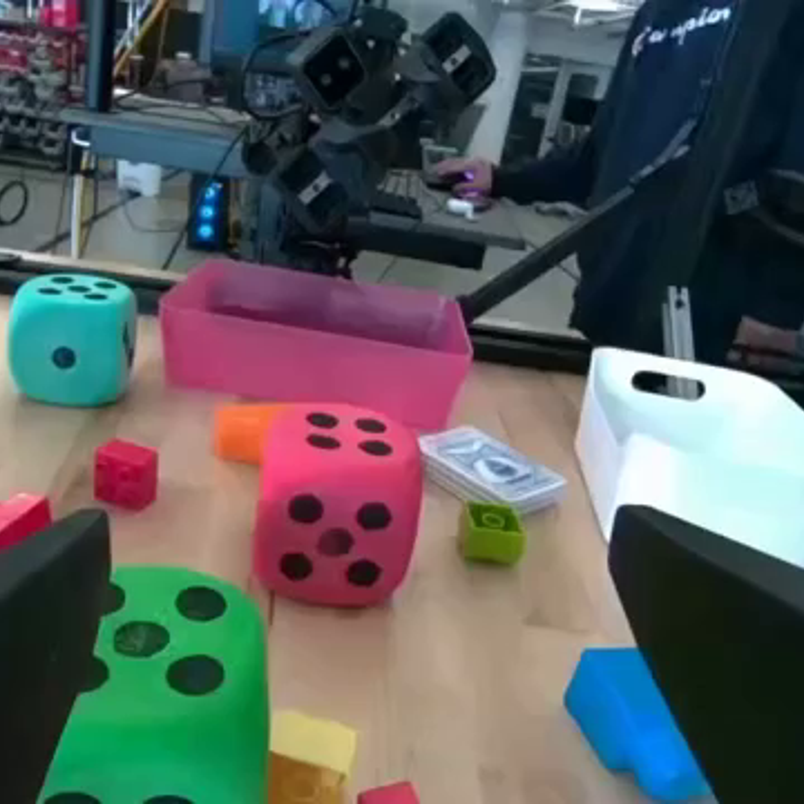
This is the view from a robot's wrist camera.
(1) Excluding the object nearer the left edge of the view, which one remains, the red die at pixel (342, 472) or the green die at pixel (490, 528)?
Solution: the green die
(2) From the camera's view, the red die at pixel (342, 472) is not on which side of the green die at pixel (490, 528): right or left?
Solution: right
